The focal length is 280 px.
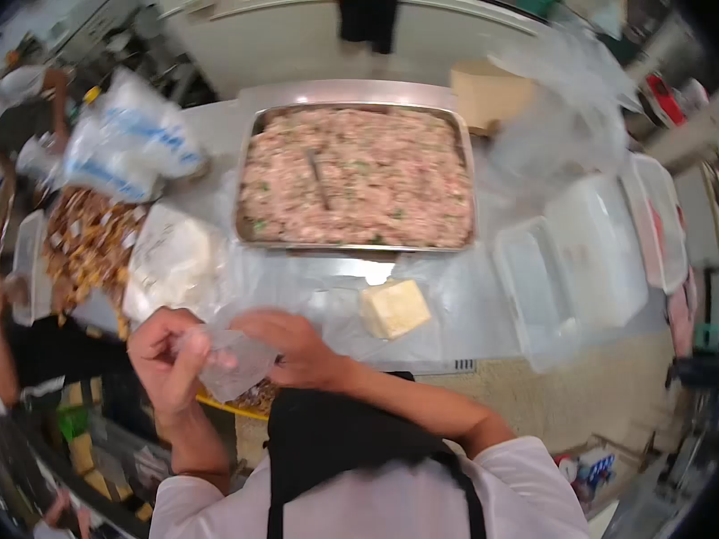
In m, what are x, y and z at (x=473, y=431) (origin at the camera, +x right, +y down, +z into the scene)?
(0.148, 0.206, 0.286)

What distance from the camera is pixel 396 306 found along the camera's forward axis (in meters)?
0.47

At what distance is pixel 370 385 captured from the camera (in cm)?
30.8

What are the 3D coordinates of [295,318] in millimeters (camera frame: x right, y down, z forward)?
(-68, 52, 285)

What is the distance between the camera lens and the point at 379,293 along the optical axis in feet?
1.57

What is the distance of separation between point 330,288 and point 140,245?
448 millimetres

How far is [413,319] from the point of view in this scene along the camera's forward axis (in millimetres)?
466

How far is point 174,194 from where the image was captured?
66.5cm

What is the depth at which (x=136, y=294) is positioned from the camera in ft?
1.49

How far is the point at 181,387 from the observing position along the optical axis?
166 millimetres

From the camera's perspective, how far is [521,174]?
1.809 feet

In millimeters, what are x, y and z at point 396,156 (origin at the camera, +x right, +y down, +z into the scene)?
(75, -222, 512)

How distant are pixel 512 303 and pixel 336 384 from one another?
432 mm

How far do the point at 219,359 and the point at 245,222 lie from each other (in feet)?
1.24

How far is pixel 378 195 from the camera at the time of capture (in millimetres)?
496
